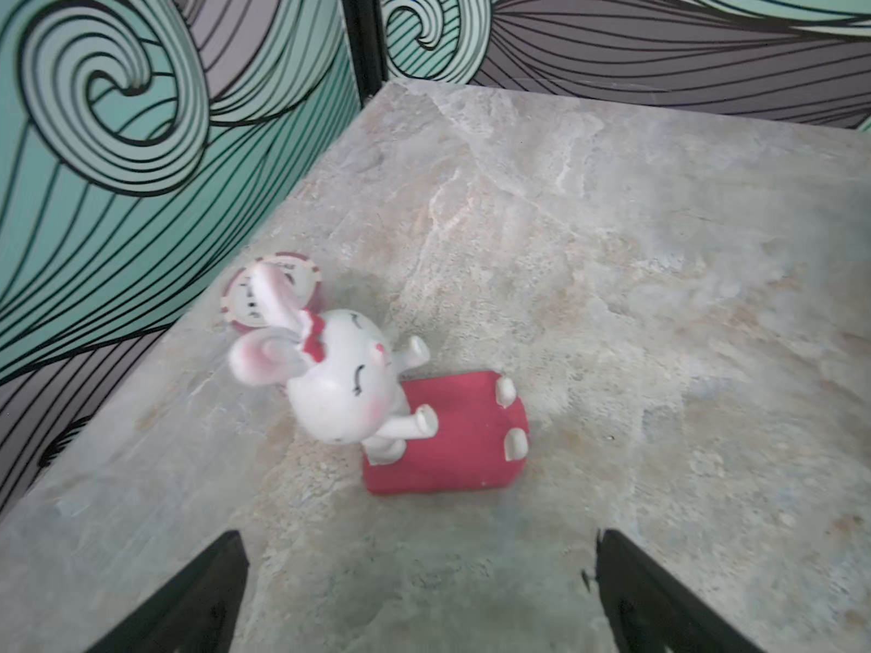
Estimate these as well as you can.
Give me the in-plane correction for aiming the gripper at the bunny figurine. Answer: 2.6 centimeters left, 3.5 centimeters up
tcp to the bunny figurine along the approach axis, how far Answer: 3.3 centimeters
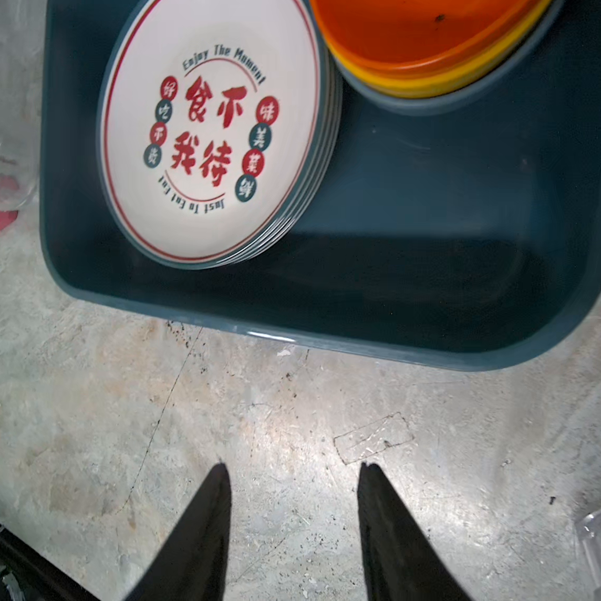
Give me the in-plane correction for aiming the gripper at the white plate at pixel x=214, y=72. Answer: 5.4 centimeters left, 9.9 centimeters up
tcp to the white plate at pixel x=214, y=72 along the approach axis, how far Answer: 23.1 centimeters
